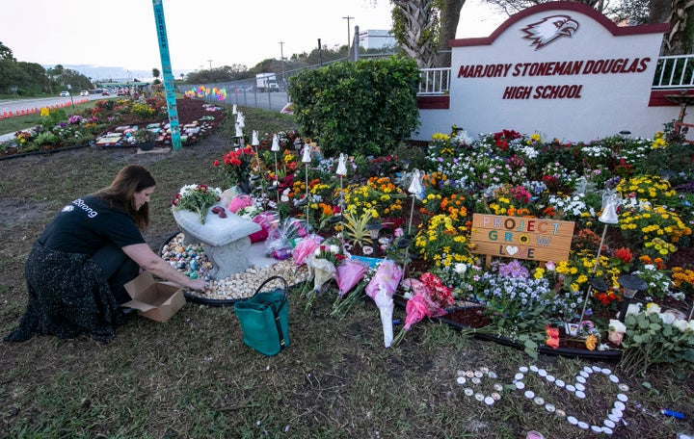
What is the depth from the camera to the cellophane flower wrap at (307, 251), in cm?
380.1
